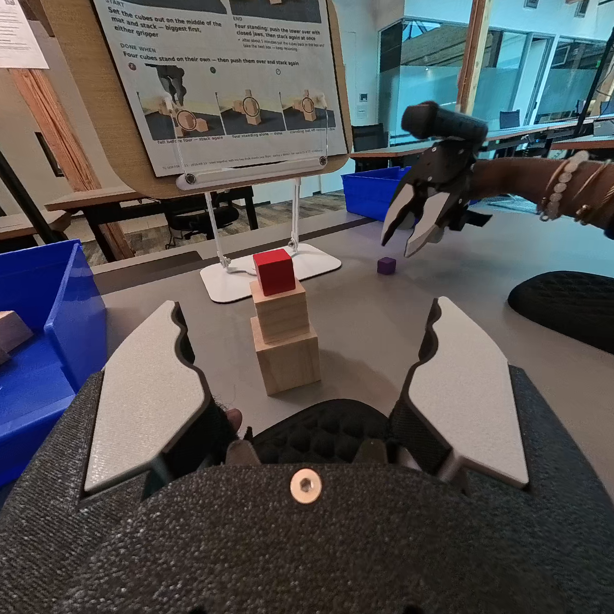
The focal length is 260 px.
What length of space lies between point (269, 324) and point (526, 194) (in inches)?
15.24

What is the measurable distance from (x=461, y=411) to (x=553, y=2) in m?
8.661

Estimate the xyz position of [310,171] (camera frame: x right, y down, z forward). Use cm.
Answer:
(0.5, -20.4, 38.9)

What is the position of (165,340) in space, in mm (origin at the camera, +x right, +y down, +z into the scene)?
(-51, 12, 93)

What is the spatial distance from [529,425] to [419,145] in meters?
3.160

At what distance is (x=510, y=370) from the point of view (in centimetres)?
7.9

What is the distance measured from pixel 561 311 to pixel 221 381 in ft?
1.107

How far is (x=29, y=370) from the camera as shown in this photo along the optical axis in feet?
0.925

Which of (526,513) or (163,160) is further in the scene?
(163,160)

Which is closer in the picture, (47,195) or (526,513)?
(526,513)

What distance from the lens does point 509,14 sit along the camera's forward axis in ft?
15.163

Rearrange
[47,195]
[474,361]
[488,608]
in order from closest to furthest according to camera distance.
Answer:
[488,608] < [474,361] < [47,195]

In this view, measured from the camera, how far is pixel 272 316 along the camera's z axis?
194 mm

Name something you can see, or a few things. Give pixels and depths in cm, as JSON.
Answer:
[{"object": "light wooden cube", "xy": [280, 312], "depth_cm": 19.5}, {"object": "grey table", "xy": [365, 332], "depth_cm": 28.5}, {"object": "white stand", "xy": [234, 286], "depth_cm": 40.8}, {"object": "printed sheet", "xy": [219, 83], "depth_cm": 31.8}, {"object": "larger wooden cube", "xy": [287, 360], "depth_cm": 21.0}]

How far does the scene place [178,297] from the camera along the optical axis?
1.320 ft

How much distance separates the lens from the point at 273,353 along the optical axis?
0.666ft

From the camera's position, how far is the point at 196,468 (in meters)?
0.070

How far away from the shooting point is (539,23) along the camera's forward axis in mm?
4856
